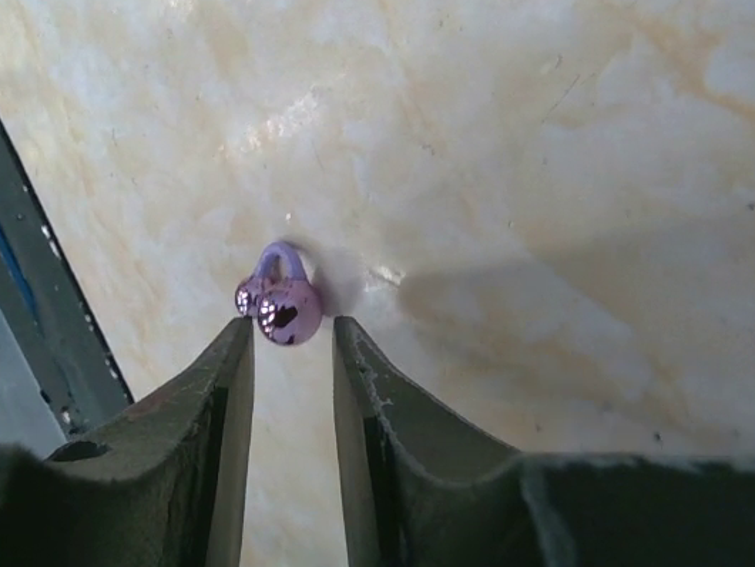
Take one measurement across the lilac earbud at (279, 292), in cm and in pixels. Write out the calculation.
Physical size ≈ 2.4 cm
Opposite edges: (255, 269), (317, 328)
Size in the image = √((317 - 255)² + (328 - 269)²) = 86 px
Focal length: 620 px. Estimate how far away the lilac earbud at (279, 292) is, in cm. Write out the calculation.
Distance from the camera = focal length × physical size / size in the image = 620 × 2.4 / 86 = 17.3 cm
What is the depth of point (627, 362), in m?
0.12
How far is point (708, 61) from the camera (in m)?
0.09
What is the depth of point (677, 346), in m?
0.11
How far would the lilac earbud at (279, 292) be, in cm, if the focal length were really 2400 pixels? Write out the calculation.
Distance from the camera = focal length × physical size / size in the image = 2400 × 2.4 / 86 = 67.0 cm
